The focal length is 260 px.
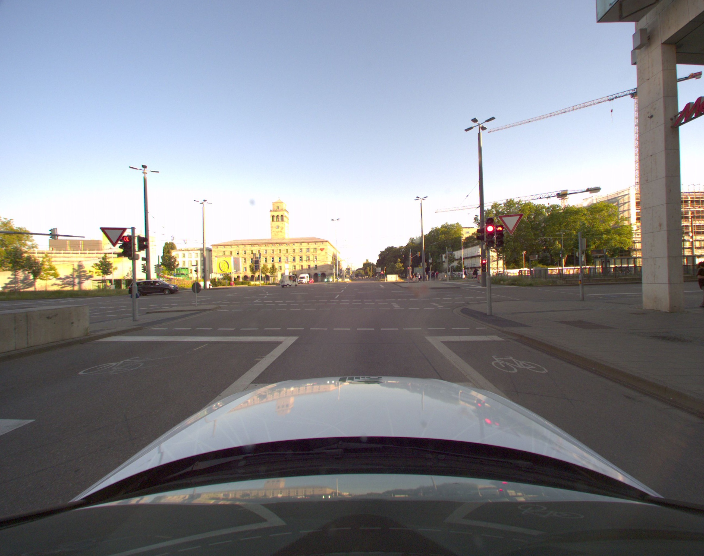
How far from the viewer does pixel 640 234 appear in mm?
9866

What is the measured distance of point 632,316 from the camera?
836cm

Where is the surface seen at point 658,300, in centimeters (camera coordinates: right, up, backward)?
(1077, -85, -941)

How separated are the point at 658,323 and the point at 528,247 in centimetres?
7846

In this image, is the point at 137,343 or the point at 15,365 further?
the point at 137,343

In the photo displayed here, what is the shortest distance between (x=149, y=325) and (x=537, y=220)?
92.4 m

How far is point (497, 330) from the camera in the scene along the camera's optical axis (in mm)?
7350

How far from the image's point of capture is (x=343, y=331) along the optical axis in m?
7.48

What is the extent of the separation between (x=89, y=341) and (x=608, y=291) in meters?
25.8

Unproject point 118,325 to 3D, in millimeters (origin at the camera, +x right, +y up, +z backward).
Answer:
(-8120, -1653, -8960)

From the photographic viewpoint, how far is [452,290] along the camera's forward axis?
2137 cm

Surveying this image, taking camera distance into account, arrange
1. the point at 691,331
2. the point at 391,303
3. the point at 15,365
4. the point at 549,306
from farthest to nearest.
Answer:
the point at 391,303, the point at 549,306, the point at 691,331, the point at 15,365

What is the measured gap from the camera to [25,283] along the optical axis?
60.3 meters

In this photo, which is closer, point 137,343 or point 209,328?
point 137,343

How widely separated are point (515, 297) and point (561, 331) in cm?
978

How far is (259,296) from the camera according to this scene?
22.0 m

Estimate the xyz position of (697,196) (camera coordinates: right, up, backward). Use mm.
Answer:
(91462, 21069, -70744)

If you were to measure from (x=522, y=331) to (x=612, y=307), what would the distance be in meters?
7.05

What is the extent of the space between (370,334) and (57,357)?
651 centimetres

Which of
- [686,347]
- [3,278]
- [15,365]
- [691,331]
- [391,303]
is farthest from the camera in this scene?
[3,278]

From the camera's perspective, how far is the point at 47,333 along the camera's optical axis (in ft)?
19.2

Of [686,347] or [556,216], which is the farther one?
[556,216]

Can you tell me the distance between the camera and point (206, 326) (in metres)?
8.32
